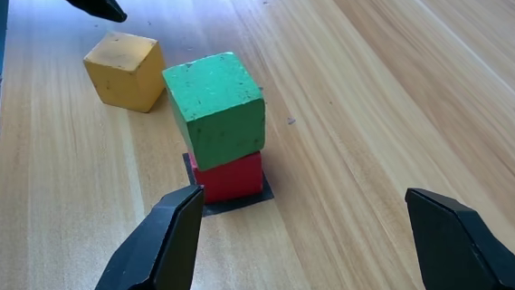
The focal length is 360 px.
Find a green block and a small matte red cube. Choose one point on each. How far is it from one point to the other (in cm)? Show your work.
Green block: pixel (217, 101), depth ≈ 17.0 cm
Small matte red cube: pixel (235, 179), depth ≈ 21.5 cm
Gap in the image plane ≈ 3.8 cm
Depth gap = 21.5 - 17.0 = 4.5 cm
Straight-line distance = √(gap in the image plane² + depth gap²) = √(3.8² + 4.5²) = 5.9 cm
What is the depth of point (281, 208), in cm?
22.8
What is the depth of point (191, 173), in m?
0.242
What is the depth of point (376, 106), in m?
0.281
